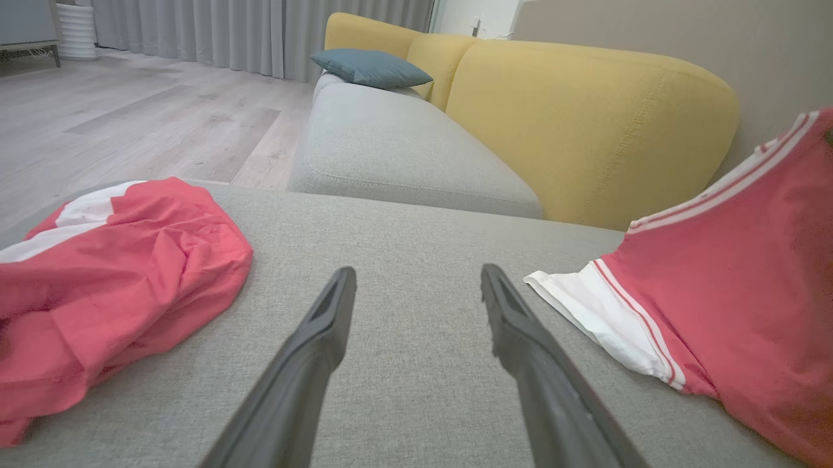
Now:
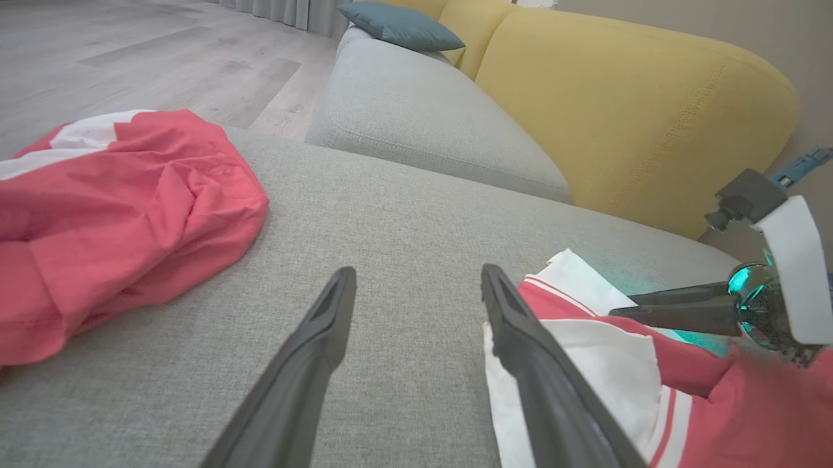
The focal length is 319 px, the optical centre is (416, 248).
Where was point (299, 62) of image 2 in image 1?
[279, 109]
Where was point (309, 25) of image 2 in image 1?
[285, 74]
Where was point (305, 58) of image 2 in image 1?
[284, 105]
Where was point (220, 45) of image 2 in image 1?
[201, 101]
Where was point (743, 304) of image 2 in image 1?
moved
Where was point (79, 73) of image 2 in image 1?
[66, 142]
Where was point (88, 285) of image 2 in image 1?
[103, 341]
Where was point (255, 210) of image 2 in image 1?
[240, 262]
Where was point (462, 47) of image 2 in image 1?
[430, 81]
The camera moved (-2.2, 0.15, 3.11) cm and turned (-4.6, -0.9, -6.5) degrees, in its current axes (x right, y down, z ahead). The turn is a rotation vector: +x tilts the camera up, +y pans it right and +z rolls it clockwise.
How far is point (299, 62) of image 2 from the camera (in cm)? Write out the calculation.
In image 1: (279, 109)
Lens distortion: small
With the camera's turn undone = (279, 109) rotated by (4.6, 0.9, 6.5) degrees = (298, 63)
Disparity in x = 298 - 299 = -1 px, too small to triangulate
Depth ≈ 205.3 cm
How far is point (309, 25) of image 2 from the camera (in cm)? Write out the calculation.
In image 1: (285, 74)
Lens distortion: small
With the camera's turn undone = (285, 74) rotated by (4.6, 0.9, 6.5) degrees = (307, 26)
Disparity in x = 307 - 309 = -2 px, too small to triangulate
Depth ≈ 302.0 cm
